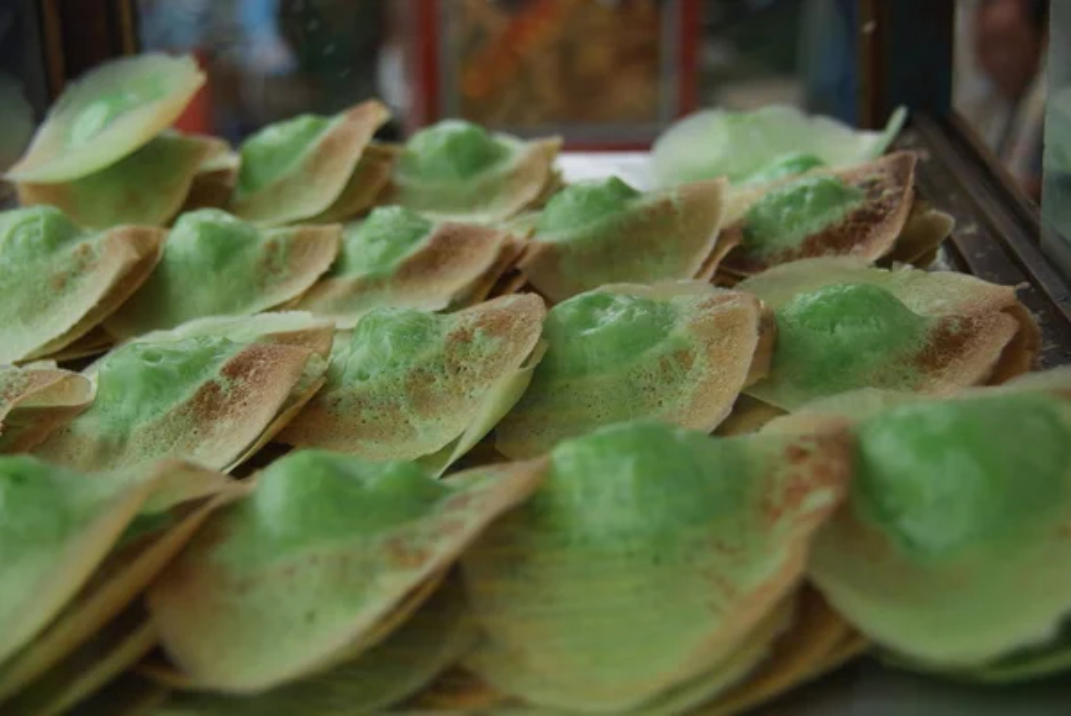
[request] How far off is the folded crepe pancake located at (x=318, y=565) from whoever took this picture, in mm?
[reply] 449 millimetres
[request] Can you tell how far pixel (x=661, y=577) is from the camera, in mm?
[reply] 443 millimetres
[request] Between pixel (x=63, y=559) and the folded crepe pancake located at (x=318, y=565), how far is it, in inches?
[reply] 2.1 inches
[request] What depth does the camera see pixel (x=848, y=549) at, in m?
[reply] 0.449 metres
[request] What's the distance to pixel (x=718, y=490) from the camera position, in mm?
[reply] 454 millimetres
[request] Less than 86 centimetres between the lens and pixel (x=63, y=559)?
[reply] yes
